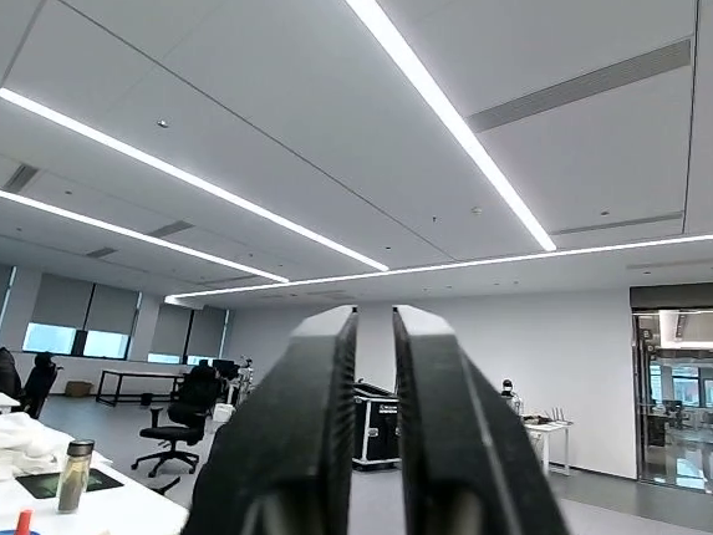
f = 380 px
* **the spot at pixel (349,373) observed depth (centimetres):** 7
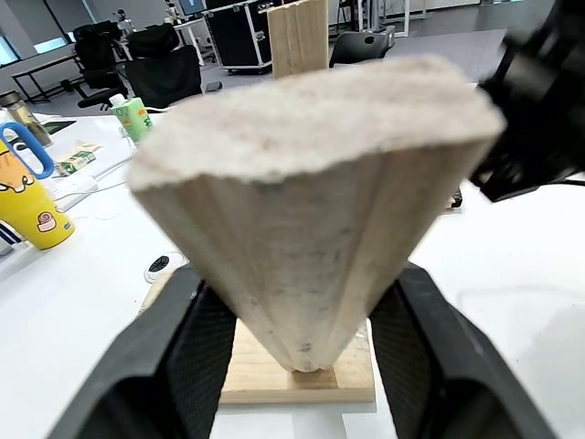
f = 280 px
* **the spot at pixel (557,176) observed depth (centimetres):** 14
